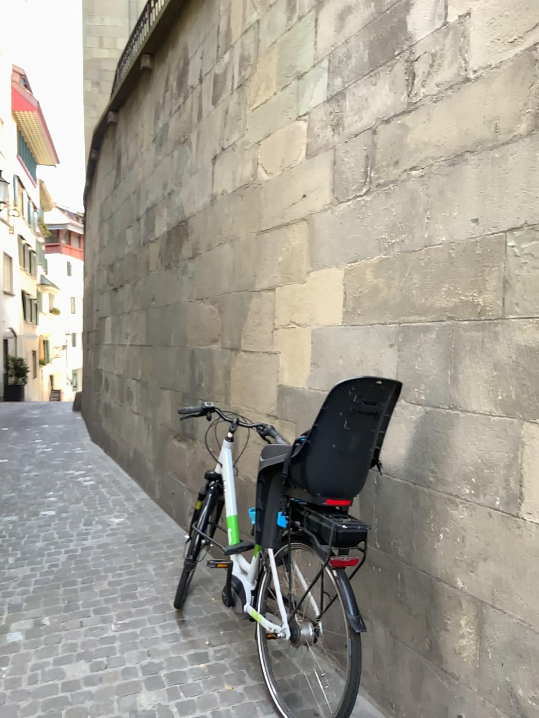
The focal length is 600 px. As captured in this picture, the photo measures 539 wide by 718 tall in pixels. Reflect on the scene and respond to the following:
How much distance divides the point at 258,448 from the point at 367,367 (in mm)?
1137

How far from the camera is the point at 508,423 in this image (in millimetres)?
1813

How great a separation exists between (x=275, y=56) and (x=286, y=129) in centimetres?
47

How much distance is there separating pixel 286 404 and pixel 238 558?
0.79 m

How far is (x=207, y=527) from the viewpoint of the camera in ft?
10.6

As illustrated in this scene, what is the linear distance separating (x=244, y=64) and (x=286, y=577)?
294cm

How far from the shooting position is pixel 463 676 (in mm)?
1953

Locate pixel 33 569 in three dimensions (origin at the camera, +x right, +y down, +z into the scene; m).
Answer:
(-1.48, 1.33, 3.76)

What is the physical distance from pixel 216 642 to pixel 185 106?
3.83 meters

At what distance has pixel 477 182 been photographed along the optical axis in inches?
77.0

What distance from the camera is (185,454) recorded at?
14.6 feet

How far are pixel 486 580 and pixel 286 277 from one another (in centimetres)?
175

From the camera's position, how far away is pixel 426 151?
218cm

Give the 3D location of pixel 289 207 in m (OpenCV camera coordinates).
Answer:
(0.09, -0.77, 3.09)

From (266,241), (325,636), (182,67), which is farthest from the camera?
(182,67)

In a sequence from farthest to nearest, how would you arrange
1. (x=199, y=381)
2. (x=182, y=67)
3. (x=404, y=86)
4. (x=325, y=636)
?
(x=182, y=67) > (x=199, y=381) > (x=325, y=636) > (x=404, y=86)

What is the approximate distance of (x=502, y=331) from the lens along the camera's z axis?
6.07 feet

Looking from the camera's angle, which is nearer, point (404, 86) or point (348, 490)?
point (348, 490)

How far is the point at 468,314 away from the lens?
1979 millimetres

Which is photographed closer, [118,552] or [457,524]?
[457,524]

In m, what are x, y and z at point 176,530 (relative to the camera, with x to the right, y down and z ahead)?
(-0.70, 1.29, 4.49)

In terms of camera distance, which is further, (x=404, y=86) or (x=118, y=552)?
(x=118, y=552)

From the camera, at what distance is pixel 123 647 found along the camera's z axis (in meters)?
2.83
